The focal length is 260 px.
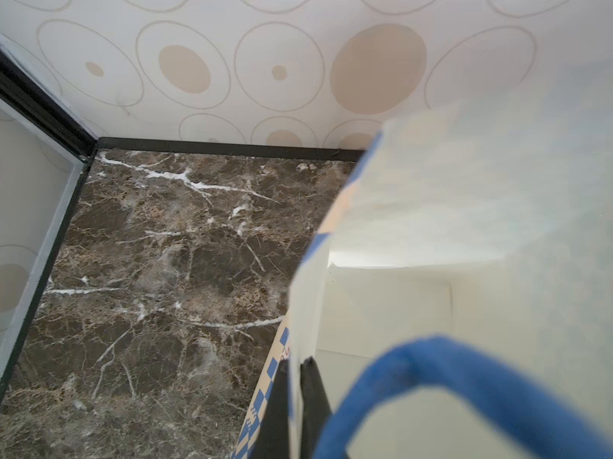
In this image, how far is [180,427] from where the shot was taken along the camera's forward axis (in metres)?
0.259

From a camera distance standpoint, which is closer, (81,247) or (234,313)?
(234,313)

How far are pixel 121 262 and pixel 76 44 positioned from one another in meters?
0.234

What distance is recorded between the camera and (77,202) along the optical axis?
34.1 centimetres

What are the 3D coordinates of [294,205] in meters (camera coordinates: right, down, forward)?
(-0.017, -0.030, 0.344)

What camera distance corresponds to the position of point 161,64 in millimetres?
289

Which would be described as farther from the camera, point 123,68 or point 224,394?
point 123,68

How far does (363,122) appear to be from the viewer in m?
0.357

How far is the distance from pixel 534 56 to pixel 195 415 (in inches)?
19.38

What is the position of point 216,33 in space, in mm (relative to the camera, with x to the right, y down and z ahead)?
(-92, -187, 258)

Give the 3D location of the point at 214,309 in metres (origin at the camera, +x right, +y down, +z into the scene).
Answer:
(-0.109, 0.088, 0.298)

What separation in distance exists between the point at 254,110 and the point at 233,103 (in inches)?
1.09

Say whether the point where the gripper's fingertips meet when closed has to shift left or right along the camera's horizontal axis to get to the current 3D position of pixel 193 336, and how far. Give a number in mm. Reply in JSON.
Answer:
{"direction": "left", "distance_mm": 125}

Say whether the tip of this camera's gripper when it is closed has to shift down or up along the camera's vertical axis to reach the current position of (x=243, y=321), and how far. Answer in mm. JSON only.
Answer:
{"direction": "down", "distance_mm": 49}

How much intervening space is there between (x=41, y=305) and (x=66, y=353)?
0.068 metres

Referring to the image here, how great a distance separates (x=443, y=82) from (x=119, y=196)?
43.4 centimetres

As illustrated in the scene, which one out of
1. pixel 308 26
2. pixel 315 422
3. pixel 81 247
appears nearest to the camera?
pixel 315 422

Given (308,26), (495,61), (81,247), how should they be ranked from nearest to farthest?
(308,26) < (495,61) < (81,247)

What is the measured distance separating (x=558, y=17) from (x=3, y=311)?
0.684m

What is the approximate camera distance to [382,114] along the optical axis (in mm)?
345

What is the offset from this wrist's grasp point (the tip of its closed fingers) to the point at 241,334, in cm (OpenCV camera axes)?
(-7.0, 6.1, 19.6)

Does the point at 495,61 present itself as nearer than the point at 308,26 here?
No

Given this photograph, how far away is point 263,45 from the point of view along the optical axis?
0.879 feet

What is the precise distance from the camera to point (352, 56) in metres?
0.276

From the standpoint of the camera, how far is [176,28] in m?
0.253

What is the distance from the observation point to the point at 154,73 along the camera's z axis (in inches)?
11.76

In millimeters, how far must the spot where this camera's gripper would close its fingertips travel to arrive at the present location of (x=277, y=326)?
209
